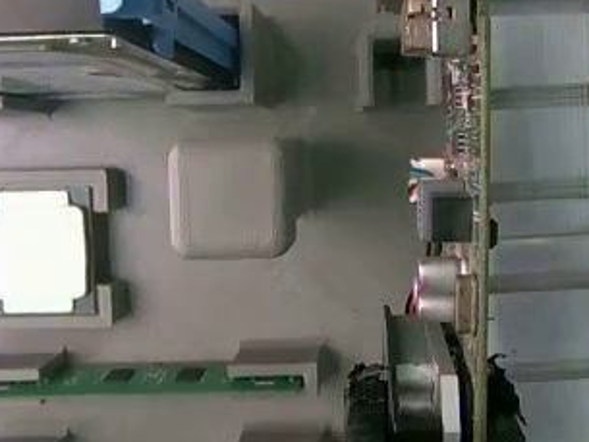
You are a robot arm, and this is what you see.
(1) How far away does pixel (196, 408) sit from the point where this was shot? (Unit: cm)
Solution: 33.7cm
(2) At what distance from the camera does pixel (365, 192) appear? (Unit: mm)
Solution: 320mm
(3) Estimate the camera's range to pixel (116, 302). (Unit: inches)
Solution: 12.9in
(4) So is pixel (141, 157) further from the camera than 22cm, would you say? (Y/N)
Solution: Y
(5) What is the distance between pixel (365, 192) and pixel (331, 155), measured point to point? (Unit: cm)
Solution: 2.1cm
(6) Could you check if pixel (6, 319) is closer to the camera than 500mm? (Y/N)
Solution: Y
